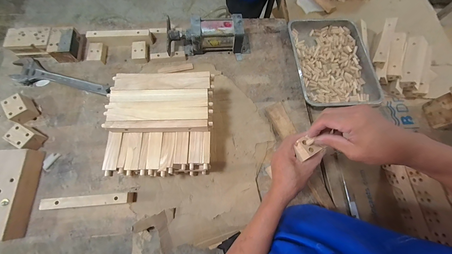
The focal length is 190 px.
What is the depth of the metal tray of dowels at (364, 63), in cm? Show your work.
Edge pixels: (288, 23), (382, 101)
Physical size parallel to the image plane ≈ 47.7 cm
Apparent size = √((382 − 288)² + (101 − 23)²) = 122 px
Depth = focal length × physical size ÷ apparent size = 190 × 47.7 ÷ 122 = 74.3 cm
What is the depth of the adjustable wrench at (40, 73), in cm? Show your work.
Edge pixels: (13, 63), (107, 94)
Physical size parallel to the image plane ≈ 34.3 cm
Apparent size = √((107 − 13)² + (94 − 63)²) = 99 px
Depth = focal length × physical size ÷ apparent size = 190 × 34.3 ÷ 99 = 65.8 cm
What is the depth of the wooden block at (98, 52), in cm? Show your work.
Edge pixels: (86, 53), (107, 53)
Physical size parallel to the image plane ≈ 7.6 cm
Apparent size = 107 − 86 = 21 px
Depth = focal length × physical size ÷ apparent size = 190 × 7.6 ÷ 21 = 68.8 cm
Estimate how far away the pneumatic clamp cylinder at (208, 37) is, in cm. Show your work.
Edge pixels: (166, 38), (248, 37)
Physical size parallel to the image plane ≈ 30.3 cm
Apparent size = √((248 − 166)² + (38 − 37)²) = 82 px
Depth = focal length × physical size ÷ apparent size = 190 × 30.3 ÷ 82 = 70.2 cm
